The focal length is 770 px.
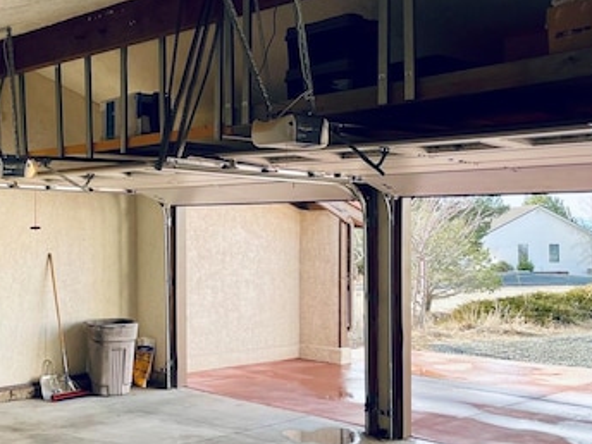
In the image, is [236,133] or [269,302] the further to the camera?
[269,302]

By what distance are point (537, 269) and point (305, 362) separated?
27.7 ft

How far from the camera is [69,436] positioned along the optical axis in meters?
6.28

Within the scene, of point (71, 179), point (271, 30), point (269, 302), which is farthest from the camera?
point (269, 302)

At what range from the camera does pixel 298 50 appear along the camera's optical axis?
166 inches

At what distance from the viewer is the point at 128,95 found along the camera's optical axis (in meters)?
5.56

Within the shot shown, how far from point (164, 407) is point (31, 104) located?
11.1 ft

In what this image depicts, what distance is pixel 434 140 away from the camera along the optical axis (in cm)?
418

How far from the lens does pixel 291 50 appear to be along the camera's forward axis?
4.35 metres

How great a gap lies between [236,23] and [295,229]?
743cm

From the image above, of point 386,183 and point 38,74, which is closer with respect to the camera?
point 386,183

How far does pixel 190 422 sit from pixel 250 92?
3.51 meters

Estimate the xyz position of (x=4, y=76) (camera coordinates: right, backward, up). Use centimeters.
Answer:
(-266, -676, 132)

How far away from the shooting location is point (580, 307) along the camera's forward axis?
14.1 m

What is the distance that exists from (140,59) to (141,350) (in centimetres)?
340

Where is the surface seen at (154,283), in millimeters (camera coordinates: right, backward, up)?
(-1594, -8593, -686)

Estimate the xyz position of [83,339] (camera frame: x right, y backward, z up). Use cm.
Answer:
(-232, -830, -129)

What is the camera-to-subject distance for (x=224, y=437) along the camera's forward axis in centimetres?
633

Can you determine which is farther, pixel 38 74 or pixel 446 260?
pixel 446 260

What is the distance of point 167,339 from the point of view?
8423mm

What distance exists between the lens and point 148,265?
867 cm

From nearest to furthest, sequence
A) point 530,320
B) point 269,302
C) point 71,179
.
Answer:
point 71,179 < point 269,302 < point 530,320

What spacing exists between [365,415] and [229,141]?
9.55 feet
